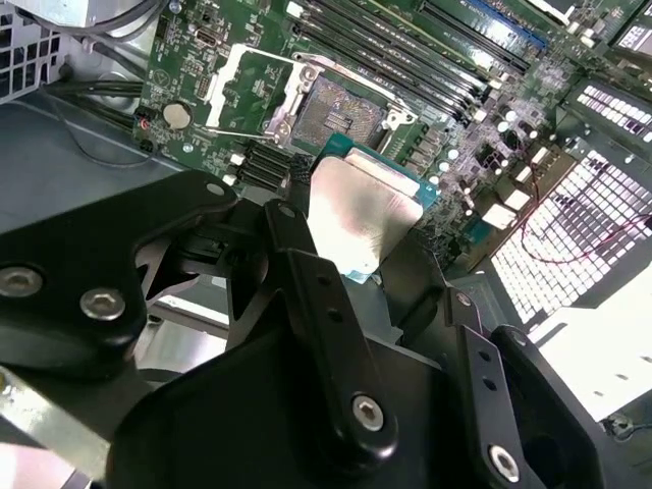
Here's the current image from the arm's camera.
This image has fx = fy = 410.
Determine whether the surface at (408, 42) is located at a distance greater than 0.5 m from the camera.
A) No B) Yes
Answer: A
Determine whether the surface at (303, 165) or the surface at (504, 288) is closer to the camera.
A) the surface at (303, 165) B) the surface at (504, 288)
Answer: A
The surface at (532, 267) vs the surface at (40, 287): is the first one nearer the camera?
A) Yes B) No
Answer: B
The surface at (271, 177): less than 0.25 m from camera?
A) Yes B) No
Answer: B
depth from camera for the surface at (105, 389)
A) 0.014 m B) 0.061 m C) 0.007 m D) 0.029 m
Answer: B
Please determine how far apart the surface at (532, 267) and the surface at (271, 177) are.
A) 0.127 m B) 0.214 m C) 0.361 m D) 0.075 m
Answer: B
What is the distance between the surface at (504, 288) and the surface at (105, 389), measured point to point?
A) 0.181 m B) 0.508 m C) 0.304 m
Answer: C
